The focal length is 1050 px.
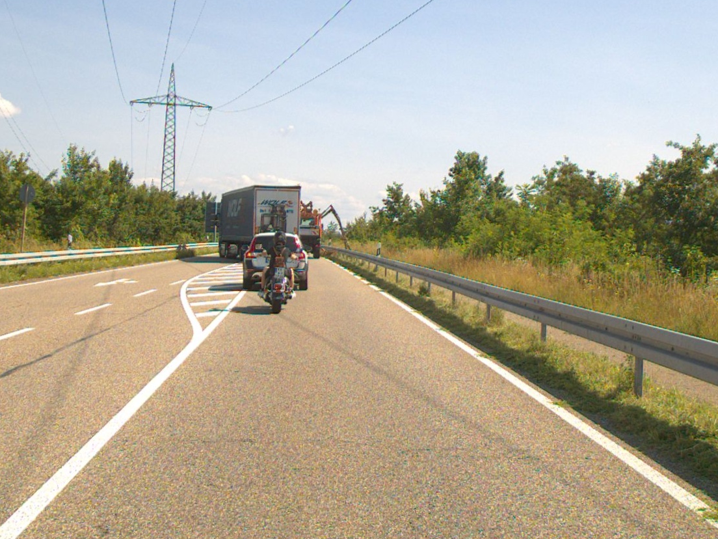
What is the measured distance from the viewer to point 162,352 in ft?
44.1

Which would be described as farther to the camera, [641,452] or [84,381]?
[84,381]

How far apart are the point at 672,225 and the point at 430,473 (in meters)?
36.6

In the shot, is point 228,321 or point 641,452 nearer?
point 641,452

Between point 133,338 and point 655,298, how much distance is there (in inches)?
367

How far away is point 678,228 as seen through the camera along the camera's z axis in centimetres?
4127

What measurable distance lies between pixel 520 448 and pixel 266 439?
6.16 feet

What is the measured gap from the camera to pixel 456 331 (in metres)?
17.4

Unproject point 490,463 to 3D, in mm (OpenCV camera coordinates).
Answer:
(886, 1240, 7130)

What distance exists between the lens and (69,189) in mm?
59662

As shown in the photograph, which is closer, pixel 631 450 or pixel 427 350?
pixel 631 450

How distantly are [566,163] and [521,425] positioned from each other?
52.2 metres

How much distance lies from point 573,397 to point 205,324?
896cm

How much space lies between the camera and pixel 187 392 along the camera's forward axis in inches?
400

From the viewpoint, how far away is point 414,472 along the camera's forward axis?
690 centimetres

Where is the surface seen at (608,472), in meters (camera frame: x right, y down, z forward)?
(1.65, 1.28, 7.02)

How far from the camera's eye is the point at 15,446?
7.41m

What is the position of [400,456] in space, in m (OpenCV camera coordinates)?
(0.29, 1.23, 7.33)

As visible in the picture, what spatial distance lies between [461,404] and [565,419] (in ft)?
3.20

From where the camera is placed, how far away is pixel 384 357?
13322 millimetres

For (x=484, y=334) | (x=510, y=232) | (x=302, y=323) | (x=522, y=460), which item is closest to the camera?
(x=522, y=460)

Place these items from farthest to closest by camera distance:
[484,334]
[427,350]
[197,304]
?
[197,304] → [484,334] → [427,350]

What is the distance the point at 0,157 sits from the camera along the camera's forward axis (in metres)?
55.9
